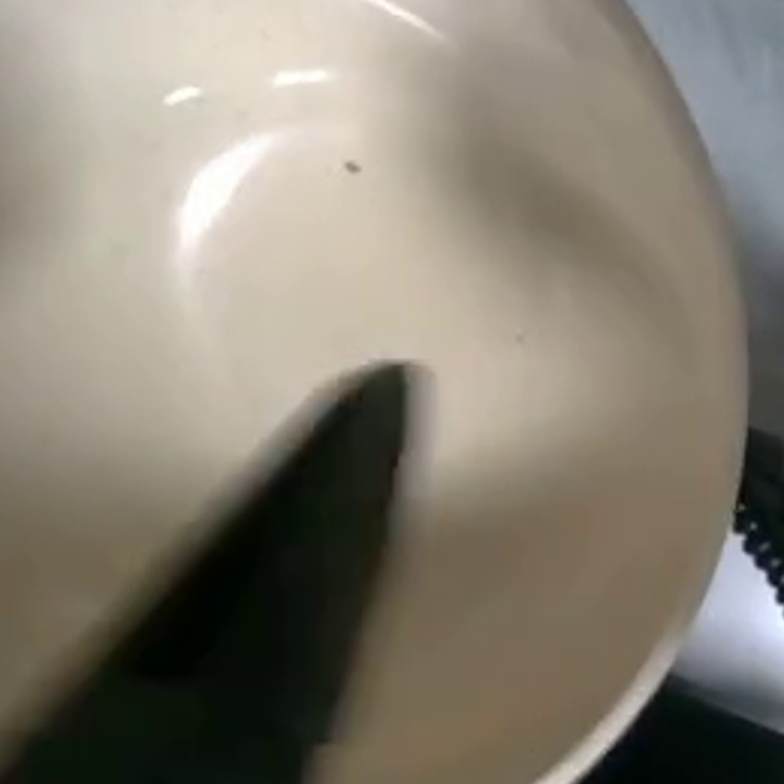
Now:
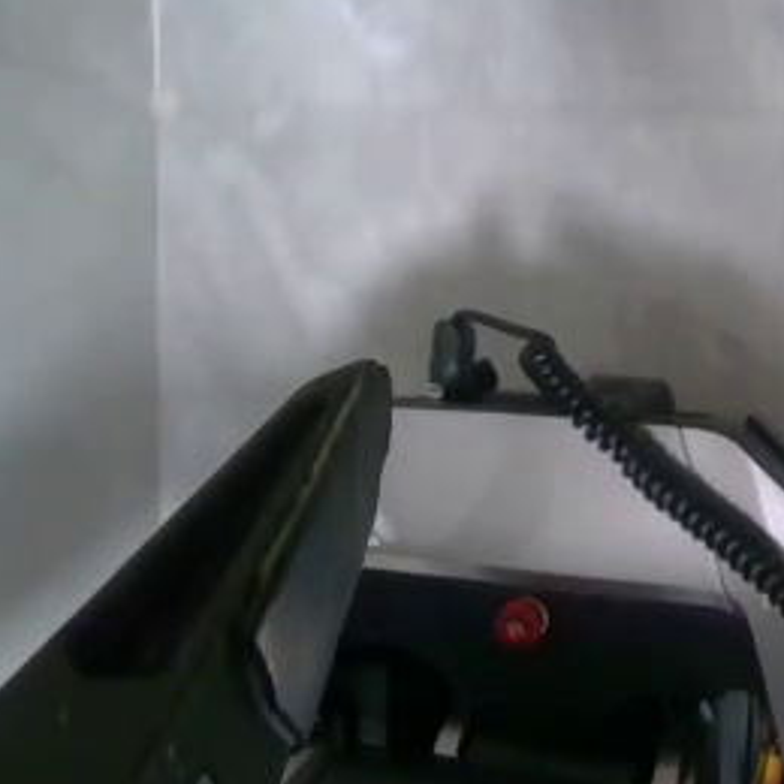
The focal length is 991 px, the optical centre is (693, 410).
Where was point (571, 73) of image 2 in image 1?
[737, 169]
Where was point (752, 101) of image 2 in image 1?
out of view
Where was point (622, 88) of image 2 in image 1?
out of view
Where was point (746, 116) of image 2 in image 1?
out of view
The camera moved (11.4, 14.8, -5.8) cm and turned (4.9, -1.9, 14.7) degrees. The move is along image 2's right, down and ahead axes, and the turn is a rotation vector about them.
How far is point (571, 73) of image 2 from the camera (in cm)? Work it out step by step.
In image 1: (737, 169)
Lens distortion: small
Without the rotation = (737, 169) rotated by (-4.9, 1.9, -14.7) degrees = (718, 249)
Parallax in y = 249 - 73 = 176 px
Pixels from centre = 249 - 410 = -161 px
Depth = (focal length · move down - pixels from centre · move ahead) / parallax = (991 · 14.8 - (-161) · (-5.8)) / 176 = (14666.8 - 933.8) / 176 = 13733 / 176 = 78.0 cm
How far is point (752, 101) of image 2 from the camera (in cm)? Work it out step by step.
In image 1: out of view, so can't triangulate
Depth ≈ 75.0 cm
